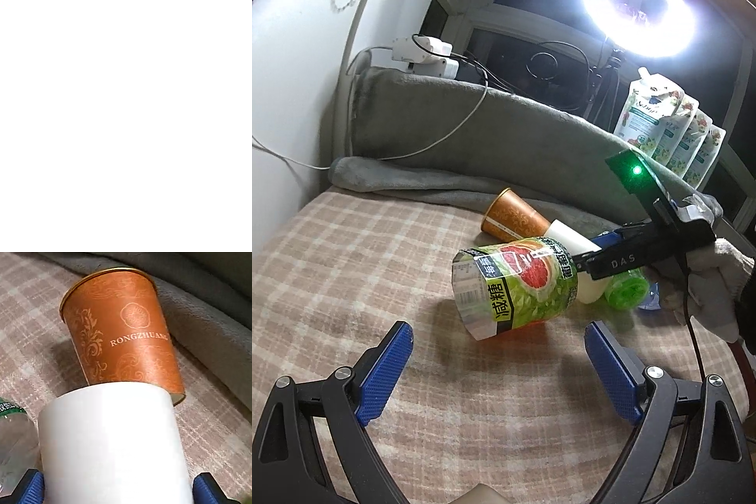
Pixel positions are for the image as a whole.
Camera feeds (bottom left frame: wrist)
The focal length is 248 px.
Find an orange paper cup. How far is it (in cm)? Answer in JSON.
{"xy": [123, 334], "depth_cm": 12.5}
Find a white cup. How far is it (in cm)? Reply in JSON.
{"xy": [119, 494], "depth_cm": 8.5}
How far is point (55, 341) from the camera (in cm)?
19.0
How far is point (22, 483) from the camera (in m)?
0.096
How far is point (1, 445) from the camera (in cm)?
9.6
